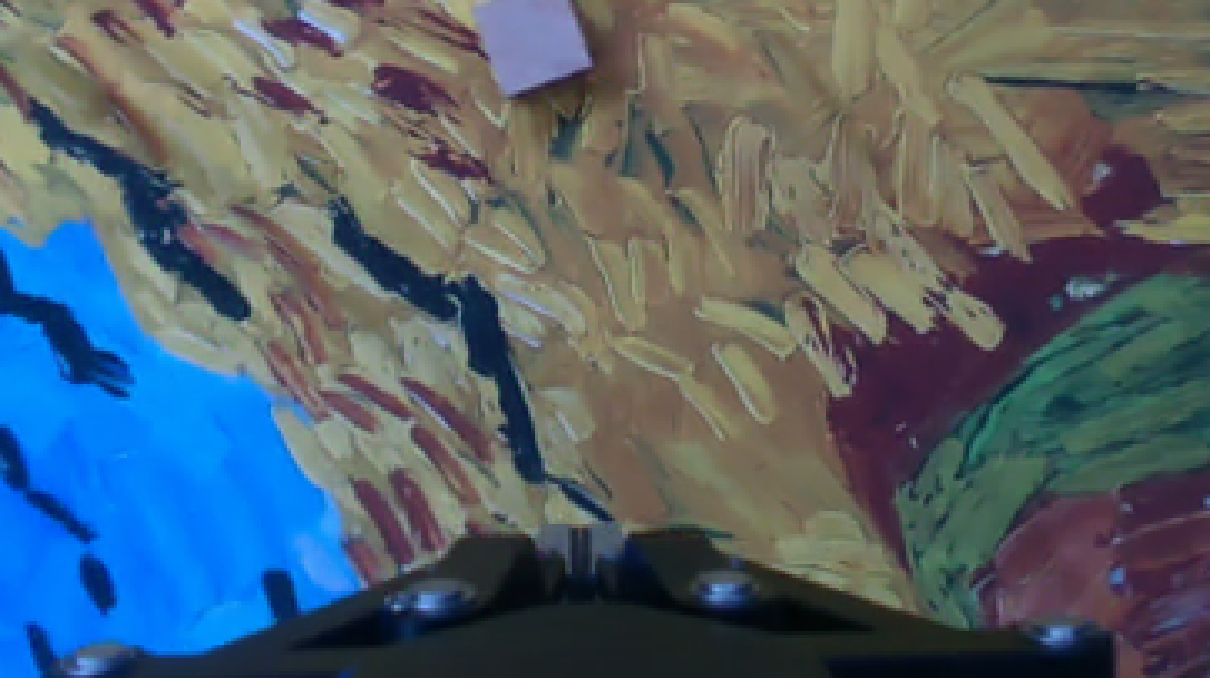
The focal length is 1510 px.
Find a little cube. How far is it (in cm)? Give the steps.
Position in the image: (526, 18)
Opposite edges: (489, 52), (577, 22)
Apparent size = √((577 − 489)² + (52 − 22)²) = 93 px
Real size ≈ 2.9 cm
Depth = focal length × real size ÷ apparent size = 1510 × 2.9 ÷ 93 = 47.1 cm
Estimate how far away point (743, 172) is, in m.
0.504
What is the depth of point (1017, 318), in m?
0.510
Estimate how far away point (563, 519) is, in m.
0.509
